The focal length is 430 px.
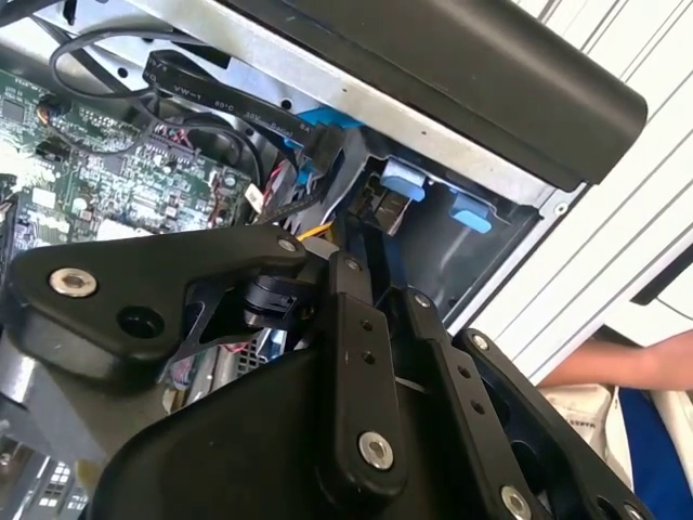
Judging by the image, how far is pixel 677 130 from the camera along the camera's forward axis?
0.325 meters

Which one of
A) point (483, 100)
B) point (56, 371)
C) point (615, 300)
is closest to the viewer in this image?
point (56, 371)

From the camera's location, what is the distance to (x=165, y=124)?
26.0 cm

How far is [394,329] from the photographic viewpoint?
0.115 m

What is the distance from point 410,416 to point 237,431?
3.5 centimetres

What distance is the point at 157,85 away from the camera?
0.108 metres

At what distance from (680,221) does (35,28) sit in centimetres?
50.6

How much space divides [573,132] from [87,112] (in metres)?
0.268

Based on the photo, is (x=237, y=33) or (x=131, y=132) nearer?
(x=237, y=33)

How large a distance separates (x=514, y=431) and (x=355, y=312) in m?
0.048

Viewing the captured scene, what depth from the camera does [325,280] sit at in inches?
4.56

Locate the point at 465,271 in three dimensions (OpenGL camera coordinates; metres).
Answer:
(0.055, -0.006, -0.198)

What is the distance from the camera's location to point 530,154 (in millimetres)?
141

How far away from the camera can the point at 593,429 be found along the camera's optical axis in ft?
2.032

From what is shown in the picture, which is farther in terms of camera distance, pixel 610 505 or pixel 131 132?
pixel 131 132

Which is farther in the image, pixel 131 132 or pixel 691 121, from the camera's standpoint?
pixel 691 121

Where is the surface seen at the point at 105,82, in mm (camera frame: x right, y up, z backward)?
(-144, 106, -254)

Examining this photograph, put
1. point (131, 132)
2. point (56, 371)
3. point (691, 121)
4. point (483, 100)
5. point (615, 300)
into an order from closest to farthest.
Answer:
point (56, 371), point (483, 100), point (131, 132), point (691, 121), point (615, 300)

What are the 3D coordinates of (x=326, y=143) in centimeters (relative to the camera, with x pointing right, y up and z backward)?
(-0.6, 3.4, -12.7)

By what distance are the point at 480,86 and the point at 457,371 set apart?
0.085 m

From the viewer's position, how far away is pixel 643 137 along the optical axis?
32.6cm

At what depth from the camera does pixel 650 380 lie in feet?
2.009

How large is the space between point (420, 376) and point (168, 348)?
0.181 ft
